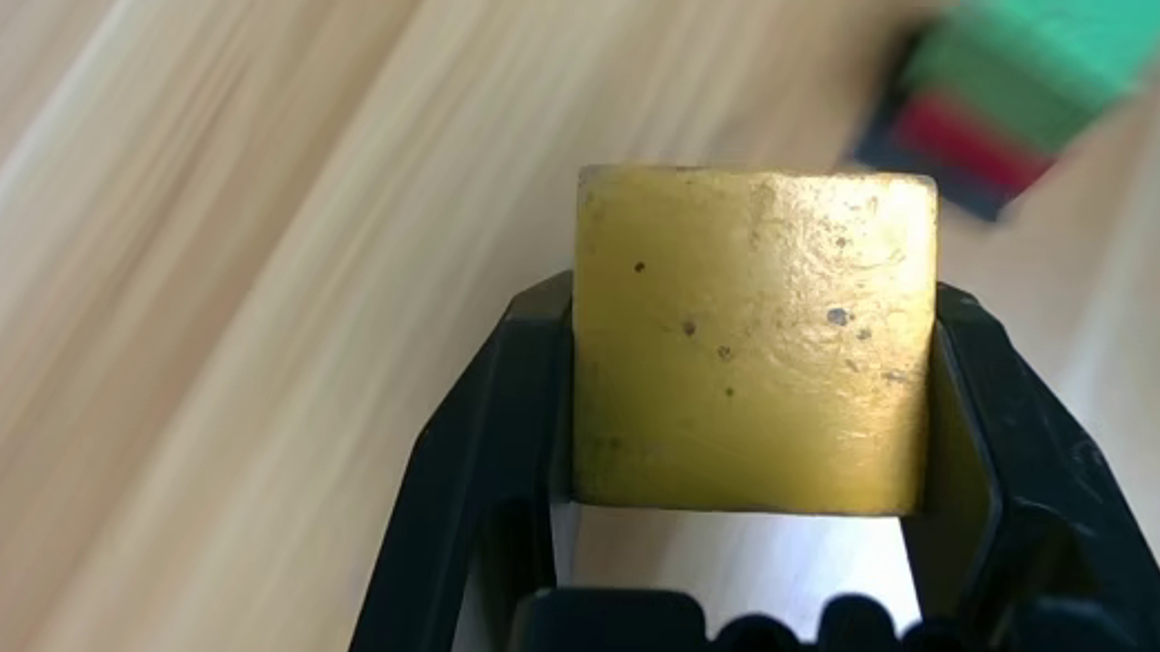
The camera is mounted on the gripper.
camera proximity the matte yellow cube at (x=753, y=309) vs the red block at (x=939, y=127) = the matte yellow cube
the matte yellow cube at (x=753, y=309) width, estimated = 4 cm
